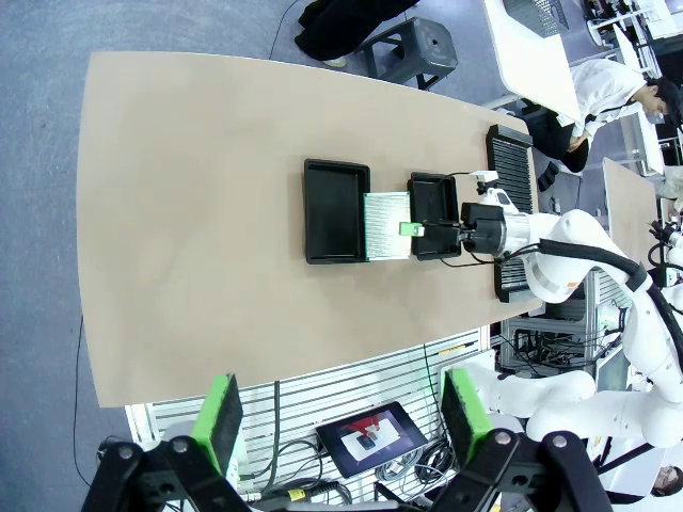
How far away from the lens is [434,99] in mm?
873

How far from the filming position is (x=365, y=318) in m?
0.764

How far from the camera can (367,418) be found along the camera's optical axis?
0.905 m

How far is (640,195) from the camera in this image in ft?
5.964

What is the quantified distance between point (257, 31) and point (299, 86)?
1.143 meters

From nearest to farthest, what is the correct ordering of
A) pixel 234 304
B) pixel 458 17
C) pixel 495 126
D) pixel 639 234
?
pixel 234 304
pixel 495 126
pixel 639 234
pixel 458 17

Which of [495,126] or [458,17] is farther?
[458,17]

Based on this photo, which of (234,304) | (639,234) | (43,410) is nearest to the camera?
(234,304)

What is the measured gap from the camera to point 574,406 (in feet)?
2.378

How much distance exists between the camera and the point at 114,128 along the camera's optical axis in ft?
1.701

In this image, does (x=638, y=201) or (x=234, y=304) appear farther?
(x=638, y=201)

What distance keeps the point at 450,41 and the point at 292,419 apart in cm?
175.1

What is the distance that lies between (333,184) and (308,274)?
18.0cm

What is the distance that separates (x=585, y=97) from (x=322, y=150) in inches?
83.69

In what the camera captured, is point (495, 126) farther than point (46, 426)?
No

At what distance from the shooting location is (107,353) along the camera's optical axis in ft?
1.692

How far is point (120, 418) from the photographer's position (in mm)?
1256

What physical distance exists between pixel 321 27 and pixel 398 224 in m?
1.260

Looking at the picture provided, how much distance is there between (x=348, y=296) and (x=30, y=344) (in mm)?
1261

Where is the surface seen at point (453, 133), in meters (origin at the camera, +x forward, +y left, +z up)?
(0.902, -0.278, 0.320)

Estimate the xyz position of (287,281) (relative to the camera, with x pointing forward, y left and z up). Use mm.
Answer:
(679, 97, -36)

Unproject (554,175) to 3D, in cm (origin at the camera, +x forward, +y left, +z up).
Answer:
(282.9, -177.8, 71.9)

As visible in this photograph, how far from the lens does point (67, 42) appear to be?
1086 millimetres
